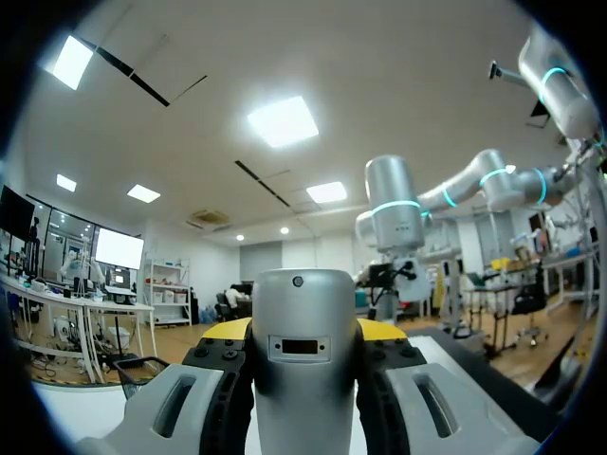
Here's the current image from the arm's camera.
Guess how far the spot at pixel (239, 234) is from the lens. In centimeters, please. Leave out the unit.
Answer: 514.3
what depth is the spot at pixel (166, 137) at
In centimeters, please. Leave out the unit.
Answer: 178.3
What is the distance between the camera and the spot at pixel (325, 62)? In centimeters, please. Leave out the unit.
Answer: 124.5
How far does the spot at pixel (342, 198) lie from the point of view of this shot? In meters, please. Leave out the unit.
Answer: 3.785
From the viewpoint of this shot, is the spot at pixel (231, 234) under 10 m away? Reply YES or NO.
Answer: YES
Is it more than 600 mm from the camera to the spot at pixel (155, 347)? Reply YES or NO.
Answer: YES
